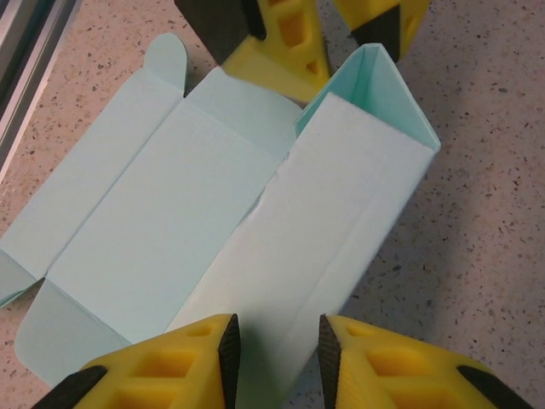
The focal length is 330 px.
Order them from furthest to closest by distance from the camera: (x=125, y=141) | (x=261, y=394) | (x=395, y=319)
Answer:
(x=125, y=141) > (x=395, y=319) > (x=261, y=394)

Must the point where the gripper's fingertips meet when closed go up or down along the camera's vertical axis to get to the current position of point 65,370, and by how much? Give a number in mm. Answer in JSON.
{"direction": "down", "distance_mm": 56}

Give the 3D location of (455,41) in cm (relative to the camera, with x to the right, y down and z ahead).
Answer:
(12.2, -11.2, 22.2)

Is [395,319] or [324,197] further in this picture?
[395,319]

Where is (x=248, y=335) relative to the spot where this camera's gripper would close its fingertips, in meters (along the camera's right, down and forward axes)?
(-0.009, 0.002, 0.002)

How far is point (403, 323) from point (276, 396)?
4.87 inches

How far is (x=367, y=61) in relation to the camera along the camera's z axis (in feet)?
0.374

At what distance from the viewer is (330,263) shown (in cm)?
9.8

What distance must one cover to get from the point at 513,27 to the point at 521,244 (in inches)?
5.76

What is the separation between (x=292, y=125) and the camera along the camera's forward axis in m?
0.212

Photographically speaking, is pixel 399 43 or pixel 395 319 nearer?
pixel 399 43

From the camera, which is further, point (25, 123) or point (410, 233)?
point (25, 123)

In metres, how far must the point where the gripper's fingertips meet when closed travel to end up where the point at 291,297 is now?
0.010

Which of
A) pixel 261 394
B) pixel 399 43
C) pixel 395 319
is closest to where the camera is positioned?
pixel 261 394

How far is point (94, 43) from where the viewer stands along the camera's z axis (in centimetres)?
23.0

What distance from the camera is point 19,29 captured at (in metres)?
0.236

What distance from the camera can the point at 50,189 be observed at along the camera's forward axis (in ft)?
0.691

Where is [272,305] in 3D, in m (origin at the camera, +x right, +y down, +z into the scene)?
(0.000, 0.028, 0.096)

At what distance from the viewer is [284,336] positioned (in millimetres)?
94

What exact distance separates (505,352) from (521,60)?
184mm

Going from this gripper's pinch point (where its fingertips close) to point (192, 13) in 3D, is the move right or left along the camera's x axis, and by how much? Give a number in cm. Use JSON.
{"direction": "left", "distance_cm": 3.1}

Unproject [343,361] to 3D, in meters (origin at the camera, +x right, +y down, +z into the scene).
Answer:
(0.014, 0.030, 0.065)

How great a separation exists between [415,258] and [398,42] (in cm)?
12.1

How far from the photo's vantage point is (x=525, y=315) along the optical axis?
18.8 centimetres

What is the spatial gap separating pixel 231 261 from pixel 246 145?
0.123 meters

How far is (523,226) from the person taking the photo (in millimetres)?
197

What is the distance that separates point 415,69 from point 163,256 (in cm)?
20.1
